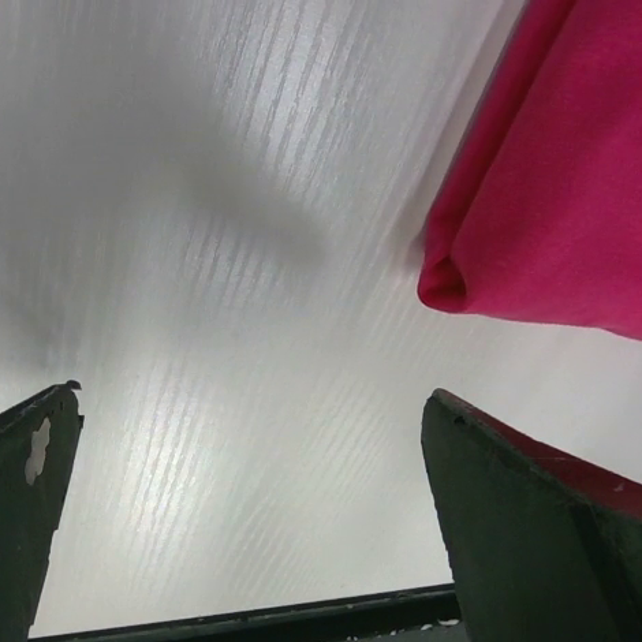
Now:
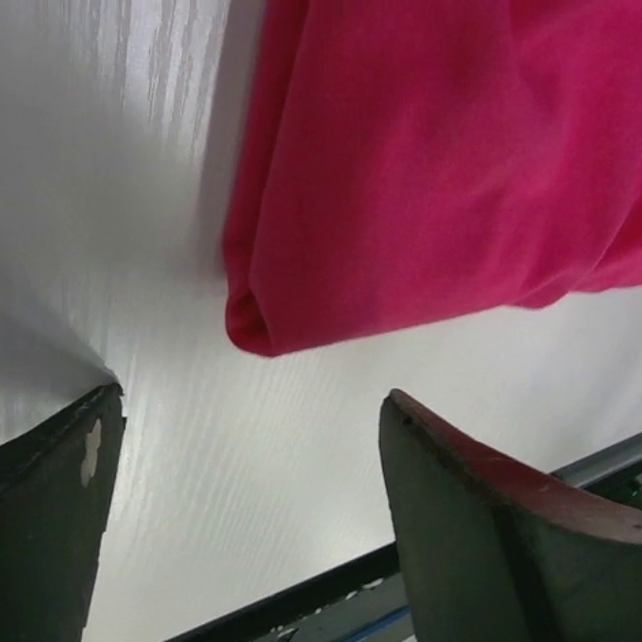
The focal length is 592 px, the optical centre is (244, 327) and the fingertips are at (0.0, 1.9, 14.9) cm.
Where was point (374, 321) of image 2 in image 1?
[552, 301]
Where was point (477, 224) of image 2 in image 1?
out of view
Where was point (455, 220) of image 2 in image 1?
[638, 227]
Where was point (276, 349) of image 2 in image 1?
[466, 306]
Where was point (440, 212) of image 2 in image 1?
[631, 213]
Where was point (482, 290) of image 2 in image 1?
out of view
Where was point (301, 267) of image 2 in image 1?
[503, 238]
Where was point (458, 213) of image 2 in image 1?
out of view
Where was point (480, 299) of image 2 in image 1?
[639, 307]
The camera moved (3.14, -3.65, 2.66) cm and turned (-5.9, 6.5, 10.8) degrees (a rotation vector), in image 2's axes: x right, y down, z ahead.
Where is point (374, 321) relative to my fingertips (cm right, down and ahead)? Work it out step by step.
Match in image 1: (552, 301)
Lens distortion: small
With the camera's turn undone = (552, 301) rotated by (5.9, -6.5, -10.8) degrees = (460, 193)
Disparity in y = 193 − 321 = -128 px
Pixels from centre = 193 − 327 = -134 px
Depth = (focal length × move down − pixels from centre × move ahead) / disparity = (592 × (-3.65) − (-134) × 2.66) / (-128) = (-2160.8 − (-356.44)) / (-128) = -1804.36 / (-128) = 14.1 cm
Right of the camera = (x − centre x) × depth / focal length = (374 − 244) × 14.1 / 592 = 3.1 cm
Down from the camera = (y − centre y) × depth / focal length = (321 − 327) × 14.1 / 592 = -0.1 cm
From the fingertips = (right, down, depth) − fingertips = (3.1, -0.1, 14.1) − (0.0, 1.9, 14.9) = (3.1, -2.0, -0.8) cm
Between the fingers? no
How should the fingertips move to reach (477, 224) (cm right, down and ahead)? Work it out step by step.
Match in image 1: out of view, so can't triangulate
Estimated depth ≈ 14.0 cm
Right of the camera = (x − centre x) × depth / focal length = (477 − 244) × 14.0 / 592 = 5.5 cm
Down from the camera = (y − centre y) × depth / focal length = (224 − 327) × 14.0 / 592 = -2.4 cm
From the fingertips = (right, down, depth) − fingertips = (5.5, -2.4, 14.0) − (0.0, 1.9, 14.9) = (5.5, -4.3, -0.9) cm
Between the fingers? no
